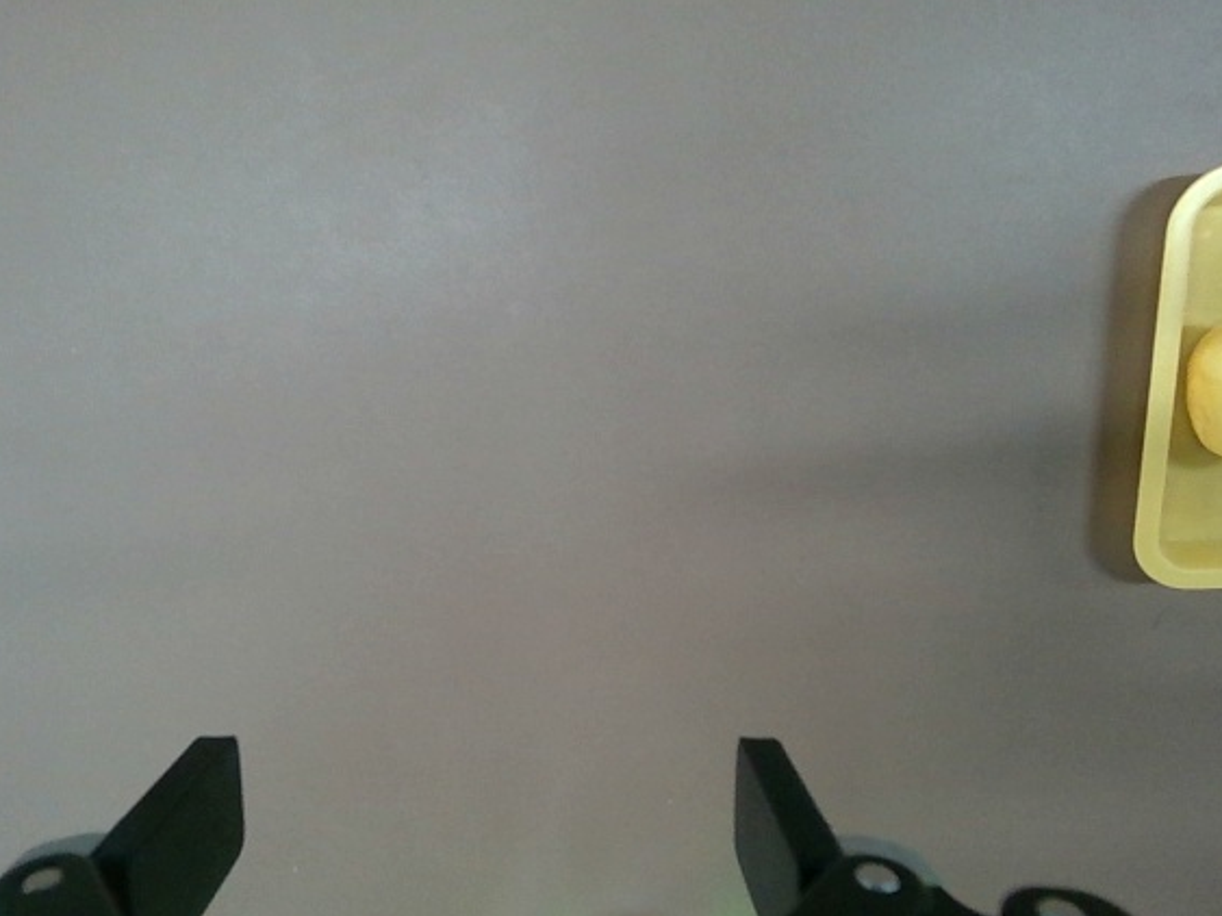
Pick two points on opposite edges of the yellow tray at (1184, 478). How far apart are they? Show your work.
Real size ≈ 24.4 cm
Edges: (1182, 196), (1182, 587)
Apparent size = 587 - 196 = 391 px
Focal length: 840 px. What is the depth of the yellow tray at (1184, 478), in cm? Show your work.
Depth = focal length * real size / apparent size = 840 * 24.4 / 391 = 52.4 cm
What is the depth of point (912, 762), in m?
0.612
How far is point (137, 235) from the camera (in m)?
0.601
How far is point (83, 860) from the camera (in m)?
0.112
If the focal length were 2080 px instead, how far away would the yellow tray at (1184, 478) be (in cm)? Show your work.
Depth = focal length * real size / apparent size = 2080 * 24.4 / 391 = 129.8 cm
